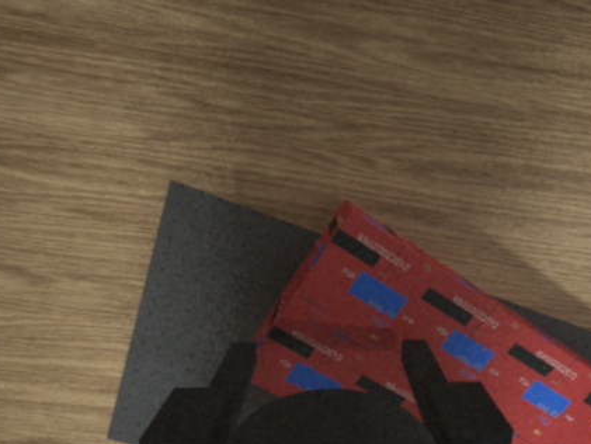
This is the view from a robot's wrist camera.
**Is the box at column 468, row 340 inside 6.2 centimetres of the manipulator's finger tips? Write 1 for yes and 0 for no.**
0

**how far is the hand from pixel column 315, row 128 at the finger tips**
approx. 12.9 centimetres

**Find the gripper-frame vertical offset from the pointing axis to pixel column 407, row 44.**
up: 16.2 centimetres

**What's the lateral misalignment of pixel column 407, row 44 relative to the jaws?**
right: 4.7 centimetres

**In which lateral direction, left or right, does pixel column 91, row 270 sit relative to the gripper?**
left

